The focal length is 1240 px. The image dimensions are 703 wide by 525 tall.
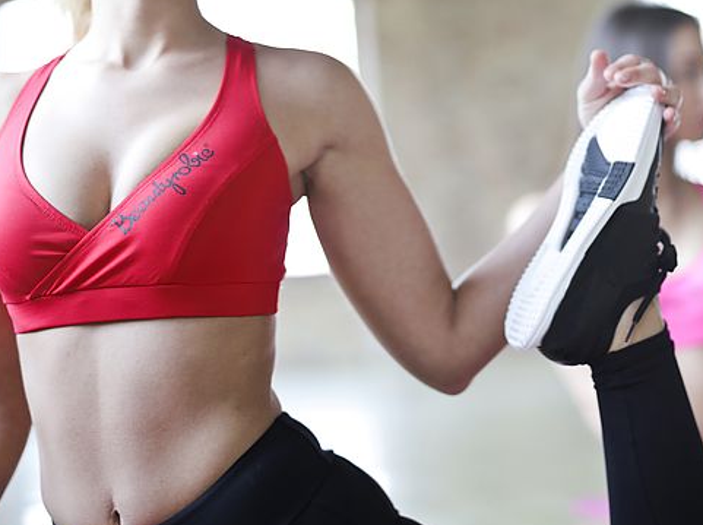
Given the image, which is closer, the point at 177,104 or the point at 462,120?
the point at 177,104

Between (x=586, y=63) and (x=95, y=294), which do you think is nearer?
(x=95, y=294)

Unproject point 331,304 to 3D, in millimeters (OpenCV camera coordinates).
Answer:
(-177, 369, 10967)

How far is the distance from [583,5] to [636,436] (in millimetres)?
11122

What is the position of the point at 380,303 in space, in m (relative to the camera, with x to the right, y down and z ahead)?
(0.03, 0.04, 1.34)

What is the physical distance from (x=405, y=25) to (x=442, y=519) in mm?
8241

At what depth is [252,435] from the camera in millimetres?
1237

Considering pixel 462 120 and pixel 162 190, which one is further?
pixel 462 120

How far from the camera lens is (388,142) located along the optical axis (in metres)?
1.34

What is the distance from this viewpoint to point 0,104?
128 centimetres

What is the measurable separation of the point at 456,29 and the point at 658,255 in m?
10.7

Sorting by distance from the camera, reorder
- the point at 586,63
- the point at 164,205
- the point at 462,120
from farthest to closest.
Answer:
the point at 462,120 > the point at 586,63 > the point at 164,205

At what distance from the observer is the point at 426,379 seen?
135 centimetres

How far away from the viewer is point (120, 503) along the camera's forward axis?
1230mm

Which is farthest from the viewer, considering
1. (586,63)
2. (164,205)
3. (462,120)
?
(462,120)

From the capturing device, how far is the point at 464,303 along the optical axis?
4.37 ft

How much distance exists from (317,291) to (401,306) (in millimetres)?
9631

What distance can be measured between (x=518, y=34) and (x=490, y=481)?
310 inches

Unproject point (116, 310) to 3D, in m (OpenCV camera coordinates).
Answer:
(-0.22, 0.04, 1.18)

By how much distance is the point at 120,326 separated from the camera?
119 centimetres

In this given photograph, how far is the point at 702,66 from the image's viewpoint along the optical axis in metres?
1.76

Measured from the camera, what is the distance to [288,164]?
122 cm

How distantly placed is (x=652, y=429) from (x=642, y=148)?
0.91 ft
